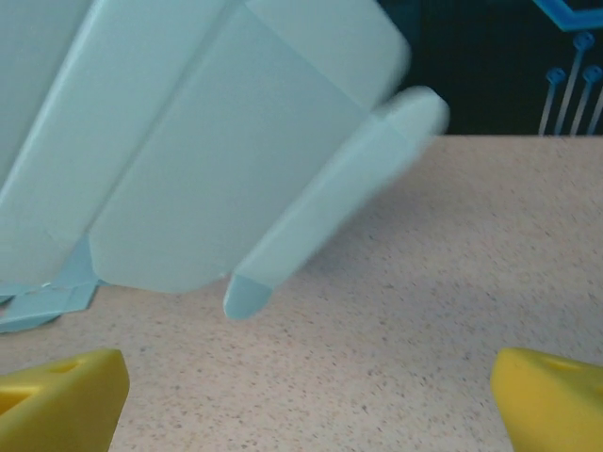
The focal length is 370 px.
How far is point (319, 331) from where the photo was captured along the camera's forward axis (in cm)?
38.0

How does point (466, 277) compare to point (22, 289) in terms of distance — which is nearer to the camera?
point (466, 277)

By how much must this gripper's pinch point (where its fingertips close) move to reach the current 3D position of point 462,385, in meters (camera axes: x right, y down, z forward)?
(0.135, 0.099, 0.221)

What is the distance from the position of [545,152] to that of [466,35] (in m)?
0.184

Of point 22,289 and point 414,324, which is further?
point 22,289

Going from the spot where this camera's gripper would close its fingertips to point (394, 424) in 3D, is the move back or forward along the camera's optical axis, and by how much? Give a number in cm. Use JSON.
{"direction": "forward", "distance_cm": 21.3}

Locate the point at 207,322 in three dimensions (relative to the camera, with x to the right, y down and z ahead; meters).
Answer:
(-0.109, 0.106, 0.420)

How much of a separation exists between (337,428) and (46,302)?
430 millimetres

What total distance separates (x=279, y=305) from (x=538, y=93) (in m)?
0.422

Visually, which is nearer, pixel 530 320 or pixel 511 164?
pixel 530 320

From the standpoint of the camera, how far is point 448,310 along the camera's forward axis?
0.364m

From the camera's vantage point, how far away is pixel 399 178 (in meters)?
0.514

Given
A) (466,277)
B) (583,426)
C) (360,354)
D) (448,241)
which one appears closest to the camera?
(583,426)

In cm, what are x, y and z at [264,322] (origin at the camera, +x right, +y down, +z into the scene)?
(-4.2, 10.1, 40.4)

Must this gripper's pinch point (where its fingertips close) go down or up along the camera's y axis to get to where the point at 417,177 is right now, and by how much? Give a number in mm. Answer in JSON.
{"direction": "up", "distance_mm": 106}

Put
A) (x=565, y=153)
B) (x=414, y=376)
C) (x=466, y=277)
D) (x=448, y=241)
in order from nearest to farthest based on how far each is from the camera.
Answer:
1. (x=414, y=376)
2. (x=466, y=277)
3. (x=448, y=241)
4. (x=565, y=153)

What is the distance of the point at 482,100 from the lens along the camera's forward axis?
0.499 metres

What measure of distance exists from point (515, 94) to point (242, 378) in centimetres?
48.3

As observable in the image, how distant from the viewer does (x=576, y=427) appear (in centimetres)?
6.6

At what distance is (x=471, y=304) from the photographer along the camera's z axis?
1.189ft

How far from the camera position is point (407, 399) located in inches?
12.47

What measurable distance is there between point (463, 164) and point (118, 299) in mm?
495

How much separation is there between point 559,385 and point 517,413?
0.018m

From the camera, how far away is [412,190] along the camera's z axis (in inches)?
19.27

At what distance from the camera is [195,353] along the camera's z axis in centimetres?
39.6

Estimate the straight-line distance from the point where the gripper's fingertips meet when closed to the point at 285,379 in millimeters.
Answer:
284

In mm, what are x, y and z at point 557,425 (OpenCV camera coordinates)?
(49, 38, 70)
